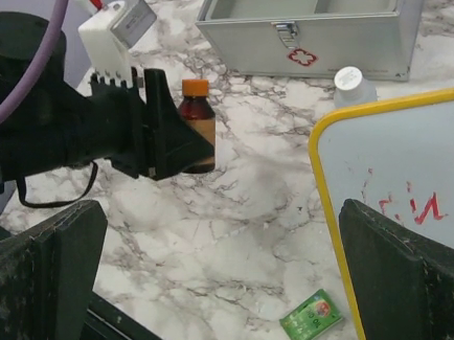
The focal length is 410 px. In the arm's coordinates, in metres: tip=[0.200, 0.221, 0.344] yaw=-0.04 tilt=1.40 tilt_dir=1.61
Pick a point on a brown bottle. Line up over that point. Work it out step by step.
Brown bottle: pixel (196, 110)
Going straight down, the gripper lands at: (370, 324)
Offset right in the picture: about -0.117 m
Offset up in the picture: about 0.194 m
Picture right, in the arm's axes = (cos(yaw), sin(yaw)) = (cos(-0.04), sin(-0.04)) = (0.999, -0.040)
Picture up, in the arm's axes = (-sin(yaw), cos(yaw)) = (0.040, 0.999)
Move = offset right * picture right + offset up * picture up = -0.117 * (0.999, -0.040) + 0.194 * (0.040, 0.999) = (-0.109, 0.198) m
Target = tip + move = (0.200, 0.221) + (-0.109, 0.198) = (0.091, 0.419) m
Distance to move = sqrt((-0.109)^2 + 0.198^2) = 0.226 m
Already lined up (within 0.02 m)? 0.226 >= 0.02, so no
